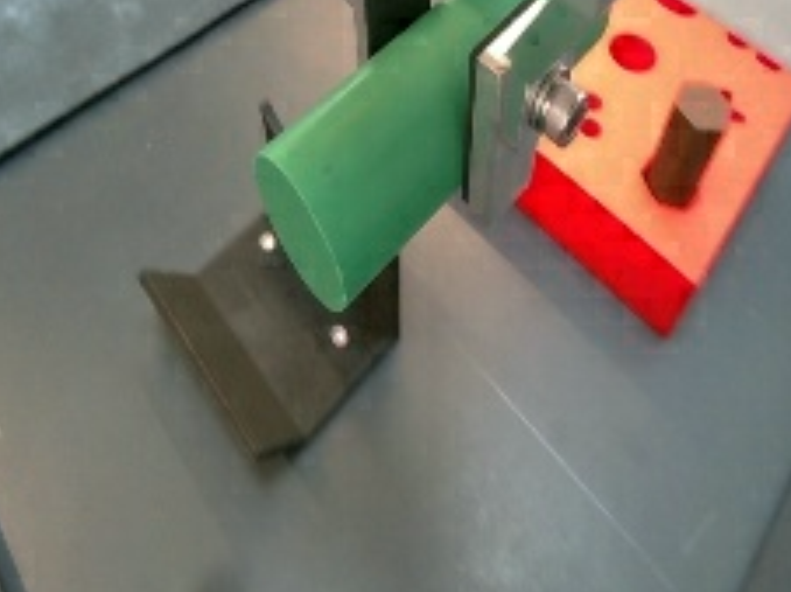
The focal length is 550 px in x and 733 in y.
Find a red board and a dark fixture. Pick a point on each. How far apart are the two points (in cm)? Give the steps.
Red board: at (624, 176), depth: about 35.1 cm
Dark fixture: at (281, 355), depth: about 33.7 cm
Offset across the image: about 23.3 cm
Depth offset = 35.1 - 33.7 = 1.4 cm
Distance = sqrt(offset across the image^2 + depth offset^2) = sqrt(23.3^2 + 1.4^2) = 23.3 cm
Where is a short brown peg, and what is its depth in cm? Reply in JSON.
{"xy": [687, 145], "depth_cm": 31.2}
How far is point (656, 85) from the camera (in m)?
0.392
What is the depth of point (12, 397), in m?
0.328
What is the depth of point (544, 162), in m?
0.362
